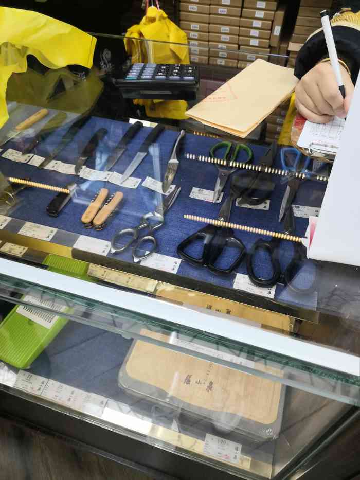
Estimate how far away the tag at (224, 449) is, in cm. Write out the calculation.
Endpoints: (203, 443), (241, 455)
Actual size ≈ 8.5 cm
Size in the image = √((241 - 203)² + (455 - 443)²) = 40 px
Focal length ≈ 360 px
Depth = focal length · actual size / size in the image = 360 · 8.5 / 40 = 76.5 cm
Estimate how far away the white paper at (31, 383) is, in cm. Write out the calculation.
Endpoints: (16, 378), (44, 388)
Actual size ≈ 7.3 cm
Size in the image = √((44 - 16)² + (388 - 378)²) = 30 px
Depth = focal length · actual size / size in the image = 360 · 7.3 / 30 = 87.6 cm
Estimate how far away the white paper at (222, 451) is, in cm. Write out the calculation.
Endpoints: (203, 443), (241, 455)
Actual size ≈ 8.5 cm
Size in the image = √((241 - 203)² + (455 - 443)²) = 40 px
Depth = focal length · actual size / size in the image = 360 · 8.5 / 40 = 76.5 cm
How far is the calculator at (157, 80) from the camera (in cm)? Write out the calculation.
Endpoints: (115, 80), (198, 83)
Actual size ≈ 13.5 cm
Size in the image = √((198 - 115)² + (83 - 80)²) = 83 px
Depth = focal length · actual size / size in the image = 360 · 13.5 / 83 = 58.6 cm
